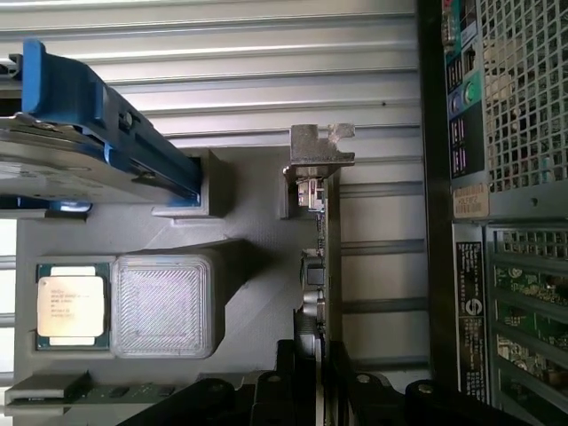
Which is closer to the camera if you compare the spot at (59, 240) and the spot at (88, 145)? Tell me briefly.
The spot at (88, 145), by the look of it.
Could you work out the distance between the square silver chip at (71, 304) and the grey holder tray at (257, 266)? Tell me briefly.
Around 11.9cm.
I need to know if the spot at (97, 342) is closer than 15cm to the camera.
no
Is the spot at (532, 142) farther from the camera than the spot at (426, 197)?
no
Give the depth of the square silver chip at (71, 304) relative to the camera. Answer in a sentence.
That's 21.7cm.
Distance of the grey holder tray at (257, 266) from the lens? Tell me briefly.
Approximately 23.3cm.
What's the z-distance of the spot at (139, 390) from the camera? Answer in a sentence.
It's about 22.1cm away.
